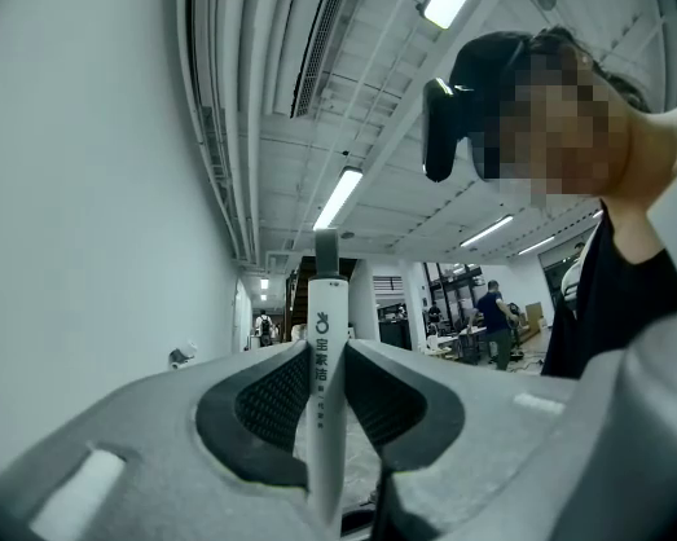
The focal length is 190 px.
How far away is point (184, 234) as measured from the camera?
1.328 metres

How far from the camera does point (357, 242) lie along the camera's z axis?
12.956 ft

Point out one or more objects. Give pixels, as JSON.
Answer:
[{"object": "handle", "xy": [324, 346]}]

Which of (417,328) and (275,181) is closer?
(275,181)

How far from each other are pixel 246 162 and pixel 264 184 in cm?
43.7

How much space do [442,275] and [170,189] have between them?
568.6 centimetres

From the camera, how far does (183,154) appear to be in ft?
3.405

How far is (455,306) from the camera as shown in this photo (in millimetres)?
4995

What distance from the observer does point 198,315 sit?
5.771 feet

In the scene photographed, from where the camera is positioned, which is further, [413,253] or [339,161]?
[413,253]

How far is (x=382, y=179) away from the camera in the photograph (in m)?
2.263

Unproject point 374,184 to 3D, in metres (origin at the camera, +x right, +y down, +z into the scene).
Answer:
(0.476, -1.099, 2.348)

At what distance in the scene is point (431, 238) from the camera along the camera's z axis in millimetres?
4099

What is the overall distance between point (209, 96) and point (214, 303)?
7.720 ft

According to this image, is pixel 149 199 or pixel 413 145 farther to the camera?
pixel 413 145

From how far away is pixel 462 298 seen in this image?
5.006 m

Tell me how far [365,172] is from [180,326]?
2.262 m

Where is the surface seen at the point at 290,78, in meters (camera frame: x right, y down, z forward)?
(-0.295, -1.219, 0.880)
